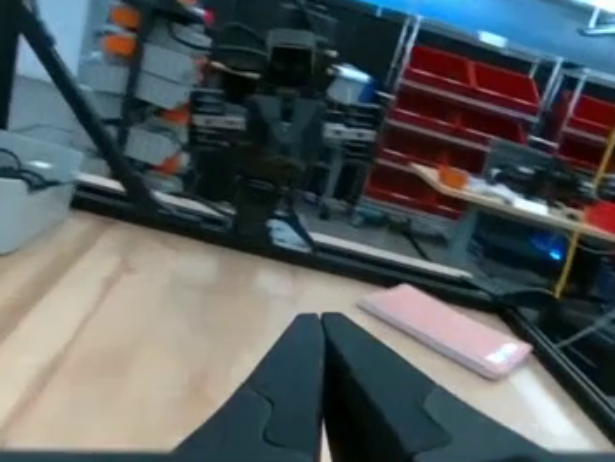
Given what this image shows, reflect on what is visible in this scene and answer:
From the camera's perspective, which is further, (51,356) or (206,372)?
(206,372)

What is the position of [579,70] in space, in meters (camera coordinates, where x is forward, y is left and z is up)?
(4.833, -2.222, 1.320)

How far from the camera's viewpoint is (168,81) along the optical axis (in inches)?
104.79

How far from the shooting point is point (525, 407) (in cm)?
55.4

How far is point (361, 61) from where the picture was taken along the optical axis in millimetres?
4538

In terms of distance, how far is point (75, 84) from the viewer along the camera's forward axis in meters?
0.677

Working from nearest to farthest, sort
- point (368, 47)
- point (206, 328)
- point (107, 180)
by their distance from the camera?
1. point (206, 328)
2. point (107, 180)
3. point (368, 47)

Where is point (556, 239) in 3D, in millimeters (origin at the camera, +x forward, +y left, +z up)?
(3459, -1462, -53)

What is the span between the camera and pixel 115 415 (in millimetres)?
362

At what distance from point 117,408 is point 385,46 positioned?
4500 mm

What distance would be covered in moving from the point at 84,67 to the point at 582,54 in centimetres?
417.3

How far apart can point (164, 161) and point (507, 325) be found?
8.009 ft

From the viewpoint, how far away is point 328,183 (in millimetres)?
4755

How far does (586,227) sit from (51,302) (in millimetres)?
2590

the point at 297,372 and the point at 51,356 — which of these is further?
the point at 51,356

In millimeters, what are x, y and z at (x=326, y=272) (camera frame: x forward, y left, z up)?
(759, -23, -56)

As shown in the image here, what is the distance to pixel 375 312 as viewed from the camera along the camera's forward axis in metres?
0.663

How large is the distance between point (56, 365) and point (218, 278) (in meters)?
0.258

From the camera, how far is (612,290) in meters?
3.840

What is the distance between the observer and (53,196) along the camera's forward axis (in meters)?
0.600

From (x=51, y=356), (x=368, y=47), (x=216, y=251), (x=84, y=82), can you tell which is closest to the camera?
(x=51, y=356)

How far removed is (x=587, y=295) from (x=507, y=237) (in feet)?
3.107
